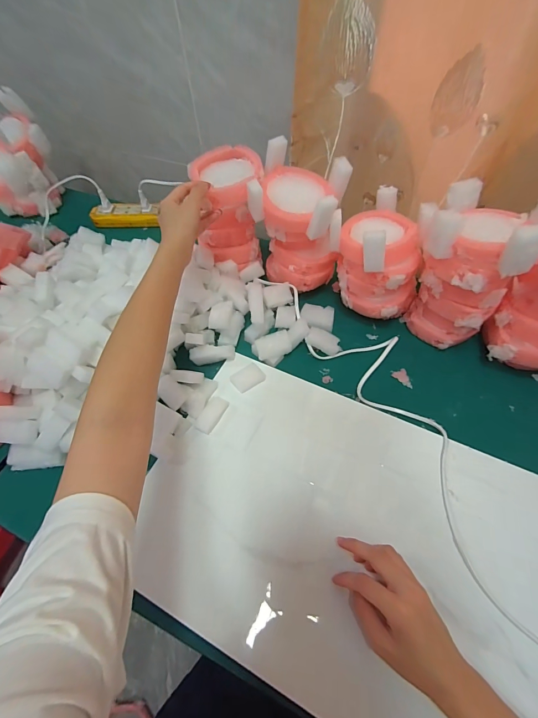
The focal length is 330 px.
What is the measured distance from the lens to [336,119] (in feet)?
1.863

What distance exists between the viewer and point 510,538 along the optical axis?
0.347 meters

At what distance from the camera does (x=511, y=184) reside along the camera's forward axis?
51.8cm

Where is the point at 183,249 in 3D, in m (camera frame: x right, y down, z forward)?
(-0.098, -0.126, 0.379)

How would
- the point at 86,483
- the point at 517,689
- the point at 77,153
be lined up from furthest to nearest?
the point at 77,153, the point at 517,689, the point at 86,483

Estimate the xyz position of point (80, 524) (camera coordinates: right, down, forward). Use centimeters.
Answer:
(-11.6, 10.2, 20.3)

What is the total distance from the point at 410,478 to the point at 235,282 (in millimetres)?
381

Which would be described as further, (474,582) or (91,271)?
(91,271)

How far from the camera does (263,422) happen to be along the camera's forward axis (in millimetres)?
433

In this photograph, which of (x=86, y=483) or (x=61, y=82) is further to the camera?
(x=61, y=82)

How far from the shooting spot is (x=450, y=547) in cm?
34.4

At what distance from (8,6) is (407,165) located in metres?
0.891

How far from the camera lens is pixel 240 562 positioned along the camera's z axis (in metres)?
0.351

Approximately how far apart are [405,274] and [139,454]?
0.386 m

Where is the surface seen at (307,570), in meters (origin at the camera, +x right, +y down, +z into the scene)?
(0.040, 0.221, 0.343)

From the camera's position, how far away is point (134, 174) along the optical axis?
33.08 inches

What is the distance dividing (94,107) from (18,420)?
0.770 m

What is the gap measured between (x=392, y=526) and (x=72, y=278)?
555mm

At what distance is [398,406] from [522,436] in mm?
162

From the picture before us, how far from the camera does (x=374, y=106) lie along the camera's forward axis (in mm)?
527

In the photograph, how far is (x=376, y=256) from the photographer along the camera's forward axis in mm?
419

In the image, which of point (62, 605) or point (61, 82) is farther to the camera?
point (61, 82)

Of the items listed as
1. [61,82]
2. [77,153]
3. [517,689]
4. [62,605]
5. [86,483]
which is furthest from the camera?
[77,153]
